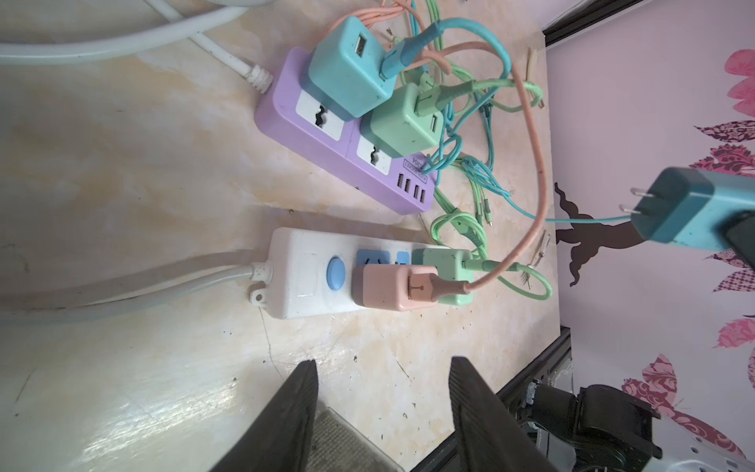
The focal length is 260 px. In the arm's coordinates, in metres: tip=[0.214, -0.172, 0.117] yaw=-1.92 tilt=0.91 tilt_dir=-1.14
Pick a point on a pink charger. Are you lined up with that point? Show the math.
Pink charger: at (388, 286)
Where the gripper would land if lowered vertically: (267, 324)
Offset right in the image ≈ 0.046 m
Offset up in the image ≈ 0.024 m
Image right, in the arm's axes = (cos(yaw), sin(yaw)) = (cos(-1.92), sin(-1.92)) = (-0.342, -0.940)
Image up, in the arm's axes = (-sin(yaw), cos(yaw)) = (0.940, -0.342)
Move = offset right × image right + offset up × image up = 0.046 × (-0.342, -0.940) + 0.024 × (0.940, -0.342) = (0.007, -0.051) m
Target = tip + move = (0.214, -0.172) + (0.007, -0.051) = (0.221, -0.223) m
Distance to move = √(0.007² + (-0.051)²) = 0.051 m
Lined up (within 0.02 m)? 0.051 ≥ 0.02, so no
